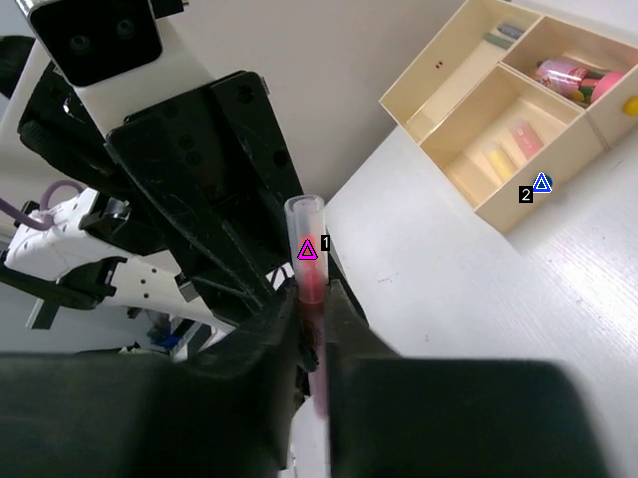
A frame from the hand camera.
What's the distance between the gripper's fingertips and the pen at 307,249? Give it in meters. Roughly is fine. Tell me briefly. 0.03 meters.
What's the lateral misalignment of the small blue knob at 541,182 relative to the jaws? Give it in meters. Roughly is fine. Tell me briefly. Probably 0.25 meters to the right.
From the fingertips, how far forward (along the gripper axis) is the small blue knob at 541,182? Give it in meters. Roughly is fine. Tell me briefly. The small blue knob at 541,182: 0.25 meters.
